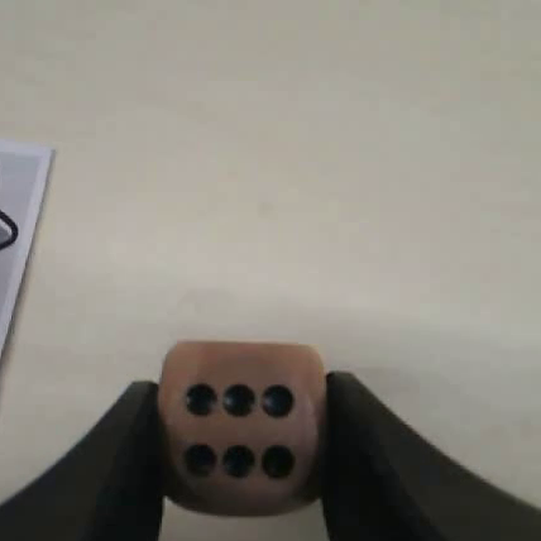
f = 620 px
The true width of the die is 1 inch.
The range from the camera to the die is 4 inches.
